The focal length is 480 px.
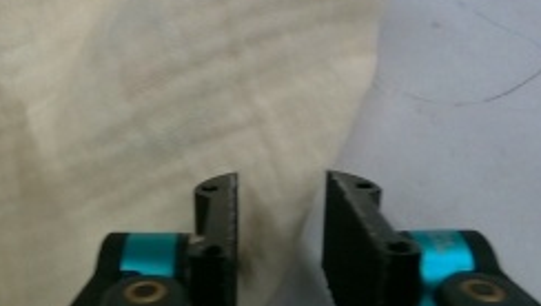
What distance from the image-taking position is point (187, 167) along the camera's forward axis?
10.6cm

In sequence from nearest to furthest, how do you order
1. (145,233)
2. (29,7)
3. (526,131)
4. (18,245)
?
(145,233) → (18,245) → (526,131) → (29,7)

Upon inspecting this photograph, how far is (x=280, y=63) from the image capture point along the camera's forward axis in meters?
0.119

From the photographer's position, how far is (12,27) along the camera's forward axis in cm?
14.6

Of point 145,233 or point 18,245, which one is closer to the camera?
point 145,233

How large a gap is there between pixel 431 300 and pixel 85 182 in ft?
0.254

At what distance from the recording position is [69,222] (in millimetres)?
103

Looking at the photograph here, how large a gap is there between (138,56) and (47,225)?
0.154 ft

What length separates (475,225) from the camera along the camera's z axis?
0.367 ft

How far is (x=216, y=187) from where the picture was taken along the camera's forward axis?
90 mm

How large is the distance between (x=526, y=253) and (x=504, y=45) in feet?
0.194

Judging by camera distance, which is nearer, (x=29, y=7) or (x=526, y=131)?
(x=526, y=131)

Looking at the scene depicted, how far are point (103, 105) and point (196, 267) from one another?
64mm

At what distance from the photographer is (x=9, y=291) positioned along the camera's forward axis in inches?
3.80

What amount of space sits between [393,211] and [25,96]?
10.2 cm

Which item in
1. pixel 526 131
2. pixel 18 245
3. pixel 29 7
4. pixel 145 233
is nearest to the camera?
pixel 145 233

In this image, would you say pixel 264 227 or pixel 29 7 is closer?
pixel 264 227

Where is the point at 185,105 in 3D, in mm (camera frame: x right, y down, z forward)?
(-20, -11, 113)

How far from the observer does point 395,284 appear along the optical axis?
0.228ft

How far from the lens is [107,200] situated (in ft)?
0.344

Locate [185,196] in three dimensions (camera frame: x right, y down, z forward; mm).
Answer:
(-19, 9, 103)

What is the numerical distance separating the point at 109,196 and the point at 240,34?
5.0cm

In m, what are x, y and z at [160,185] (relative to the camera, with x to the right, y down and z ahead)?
(-0.024, 0.007, 0.105)
